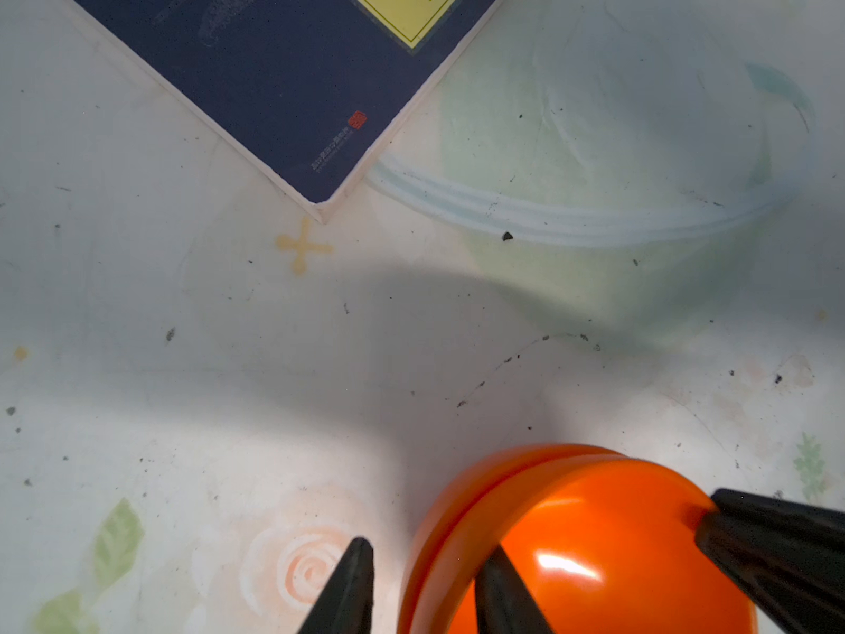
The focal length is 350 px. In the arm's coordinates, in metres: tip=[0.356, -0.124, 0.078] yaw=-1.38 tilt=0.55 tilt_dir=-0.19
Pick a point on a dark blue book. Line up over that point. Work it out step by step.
Dark blue book: pixel (302, 77)
Where the gripper would land: (393, 463)
Offset right in the picture ≈ -0.037 m
Offset up in the picture ≈ 0.150 m
Picture right, in the arm's axes = (cos(yaw), sin(yaw)) = (cos(-1.38), sin(-1.38)) = (0.190, -0.982)
Picture up, in the arm's axes = (-sin(yaw), cos(yaw)) = (0.982, 0.190)
Move = offset right × picture right + offset up × picture up = -0.037 × (0.190, -0.982) + 0.150 × (0.982, 0.190) = (0.140, 0.065) m
Goal = tip + move = (0.356, -0.124) + (0.140, 0.065) = (0.496, -0.059) m
Distance to move = √(0.140² + 0.065²) = 0.154 m
Lined up before moving (within 0.02 m)? 0.154 ≥ 0.02, so no
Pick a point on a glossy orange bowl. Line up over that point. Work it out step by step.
Glossy orange bowl: pixel (590, 516)
Where the gripper would land: (393, 463)
Offset right in the picture ≈ 0.070 m
Offset up in the picture ≈ -0.012 m
Picture right, in the arm's axes = (cos(yaw), sin(yaw)) = (cos(-1.38), sin(-1.38)) = (0.190, -0.982)
Picture up, in the arm's axes = (-sin(yaw), cos(yaw)) = (0.982, 0.190)
Move = offset right × picture right + offset up × picture up = 0.070 × (0.190, -0.982) + (-0.012) × (0.982, 0.190) = (0.002, -0.071) m
Goal = tip + move = (0.356, -0.124) + (0.002, -0.071) = (0.358, -0.195) m
Distance to move = √(0.002² + (-0.071)²) = 0.071 m
Lined up before moving (within 0.02 m)? 0.071 ≥ 0.02, so no
